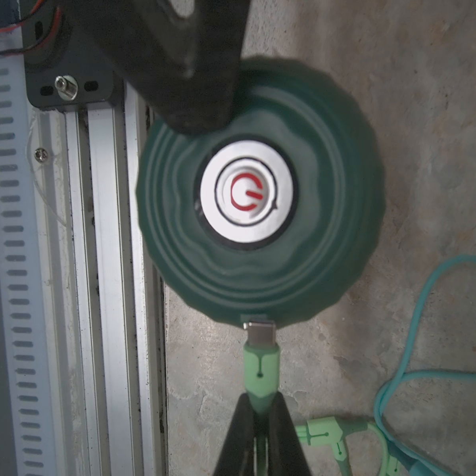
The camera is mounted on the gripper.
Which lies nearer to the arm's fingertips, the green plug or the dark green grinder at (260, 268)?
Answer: The green plug.
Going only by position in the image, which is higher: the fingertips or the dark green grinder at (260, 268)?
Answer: The dark green grinder at (260, 268).
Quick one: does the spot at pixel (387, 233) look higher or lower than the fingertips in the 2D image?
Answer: Higher.
